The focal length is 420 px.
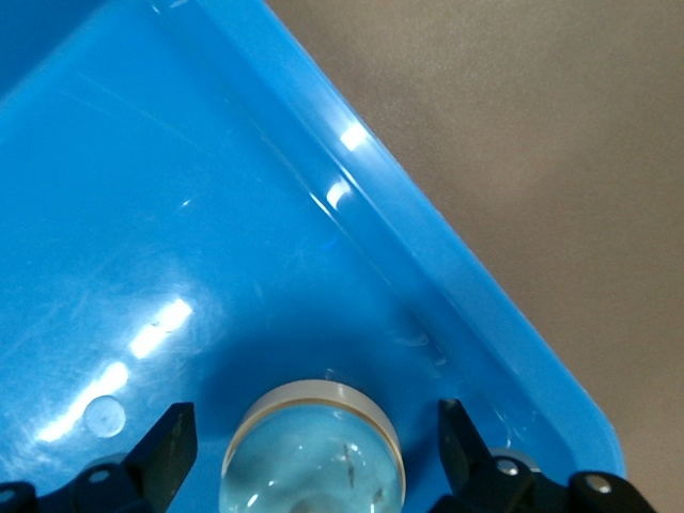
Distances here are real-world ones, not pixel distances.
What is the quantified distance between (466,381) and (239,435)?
8.3 cm

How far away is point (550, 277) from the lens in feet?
0.503

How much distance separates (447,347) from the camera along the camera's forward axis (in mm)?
149

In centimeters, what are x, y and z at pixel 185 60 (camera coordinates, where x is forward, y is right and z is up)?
(14.4, -5.6, 6.9)

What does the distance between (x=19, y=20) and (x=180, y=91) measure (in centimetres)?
4.9

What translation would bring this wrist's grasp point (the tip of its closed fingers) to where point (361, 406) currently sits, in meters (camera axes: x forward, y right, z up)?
(-0.021, 0.017, 0.008)

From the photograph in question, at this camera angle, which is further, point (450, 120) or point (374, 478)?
point (450, 120)

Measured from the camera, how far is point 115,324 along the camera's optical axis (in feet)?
0.498

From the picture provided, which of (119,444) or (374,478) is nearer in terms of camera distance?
(374,478)

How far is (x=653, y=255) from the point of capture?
15.2 cm

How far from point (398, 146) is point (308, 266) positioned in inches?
2.14

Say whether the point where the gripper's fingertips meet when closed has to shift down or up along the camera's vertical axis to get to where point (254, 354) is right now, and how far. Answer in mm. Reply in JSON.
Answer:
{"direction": "up", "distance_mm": 24}

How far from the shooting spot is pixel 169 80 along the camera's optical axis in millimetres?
145

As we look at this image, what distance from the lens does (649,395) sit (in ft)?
0.513

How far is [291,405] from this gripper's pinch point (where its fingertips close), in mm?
28

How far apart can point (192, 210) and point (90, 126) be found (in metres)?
0.047

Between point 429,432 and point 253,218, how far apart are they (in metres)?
0.102

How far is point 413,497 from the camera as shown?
15.5 centimetres

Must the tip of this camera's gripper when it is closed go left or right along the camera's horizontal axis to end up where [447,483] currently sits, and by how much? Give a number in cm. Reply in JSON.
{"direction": "right", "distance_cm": 4.9}

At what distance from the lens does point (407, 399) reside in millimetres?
153

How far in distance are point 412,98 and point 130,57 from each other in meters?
0.101

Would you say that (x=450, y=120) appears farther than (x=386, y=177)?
Yes

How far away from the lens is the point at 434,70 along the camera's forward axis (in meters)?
0.148

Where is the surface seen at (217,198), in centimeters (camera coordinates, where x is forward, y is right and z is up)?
(14.8, -4.6, 2.2)

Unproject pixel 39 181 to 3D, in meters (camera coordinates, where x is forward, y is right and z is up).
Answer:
(0.147, -0.110, 0.028)
